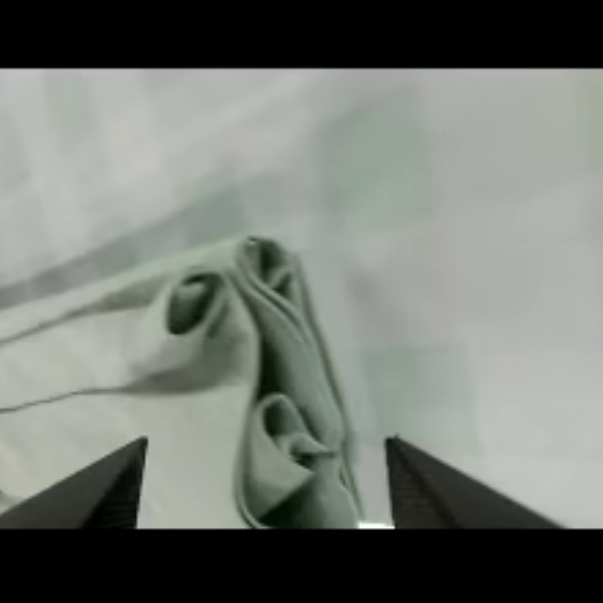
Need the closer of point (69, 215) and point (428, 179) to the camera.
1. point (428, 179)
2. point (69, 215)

1

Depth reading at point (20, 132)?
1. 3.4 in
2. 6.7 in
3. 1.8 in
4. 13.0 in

4

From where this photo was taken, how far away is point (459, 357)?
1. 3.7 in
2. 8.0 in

2

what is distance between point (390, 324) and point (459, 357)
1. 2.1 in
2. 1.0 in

2

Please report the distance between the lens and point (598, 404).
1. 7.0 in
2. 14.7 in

1

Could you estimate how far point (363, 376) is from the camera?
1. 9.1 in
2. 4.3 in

1

